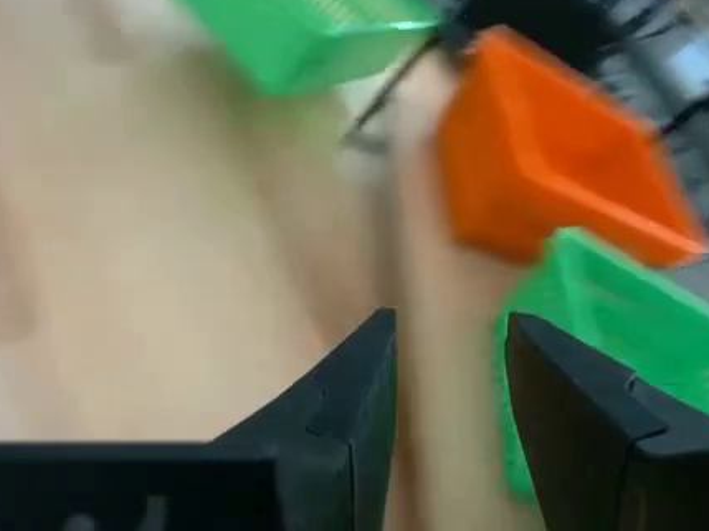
Q1. Looking at the picture, what's the actual width of the orange basket @ x=589, y=153? (in cm)
A1. 16.3

Q2. distance the green basket @ x=339, y=37 and the orange basket @ x=589, y=153
(in cm)
A2. 19.2

Q3. Now determine: the green basket @ x=339, y=37 or the orange basket @ x=589, y=153, which is farther from the camera?
A3. orange basket

